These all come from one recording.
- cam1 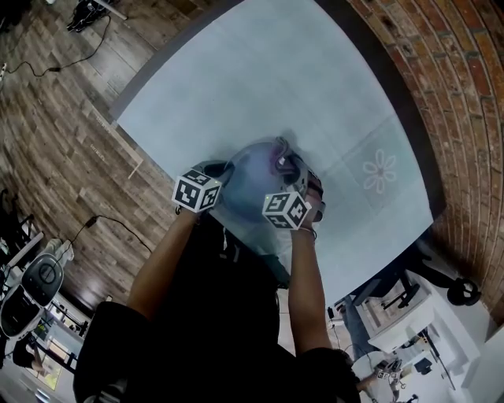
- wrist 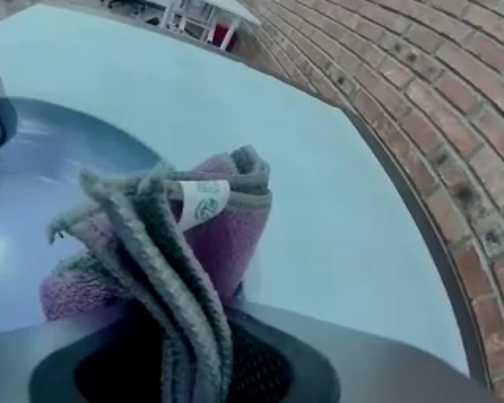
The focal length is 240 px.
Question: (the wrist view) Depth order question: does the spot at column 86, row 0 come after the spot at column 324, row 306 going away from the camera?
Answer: Yes

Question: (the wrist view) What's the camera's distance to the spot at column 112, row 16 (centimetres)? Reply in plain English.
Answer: Estimated at 30.2 cm.

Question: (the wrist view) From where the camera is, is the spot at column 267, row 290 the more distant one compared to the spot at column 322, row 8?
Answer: No

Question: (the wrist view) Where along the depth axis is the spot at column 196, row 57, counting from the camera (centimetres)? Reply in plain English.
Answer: Looks like 34.0 cm.

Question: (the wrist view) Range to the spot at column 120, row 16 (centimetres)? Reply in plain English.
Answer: The camera is 31.7 cm from the spot at column 120, row 16.

